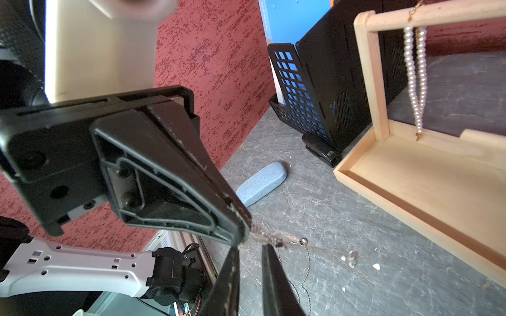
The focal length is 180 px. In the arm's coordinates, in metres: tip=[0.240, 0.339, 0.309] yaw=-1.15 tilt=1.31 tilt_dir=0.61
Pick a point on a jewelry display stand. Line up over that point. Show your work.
Jewelry display stand: at (436, 180)
Where the gripper would land: (250, 255)
Error right in the picture ≈ 0.181 m
Error up in the picture ≈ 0.154 m
Picture right, in the arm's axes = (cos(yaw), sin(yaw)) = (cos(-1.15), sin(-1.15)) = (0.408, -0.913)
Picture up, in the arm's axes = (-sin(yaw), cos(yaw)) = (0.913, 0.408)
Move = error right × picture right + error up × picture up = 0.181 × (0.408, -0.913) + 0.154 × (0.913, 0.408) = (0.214, -0.102) m
Target = tip + move = (0.240, 0.339) + (0.214, -0.102) = (0.454, 0.237) m
Length of the move = √(0.214² + (-0.102)²) = 0.237 m
Lined up before moving (within 0.02 m)? 0.237 ≥ 0.02, so no
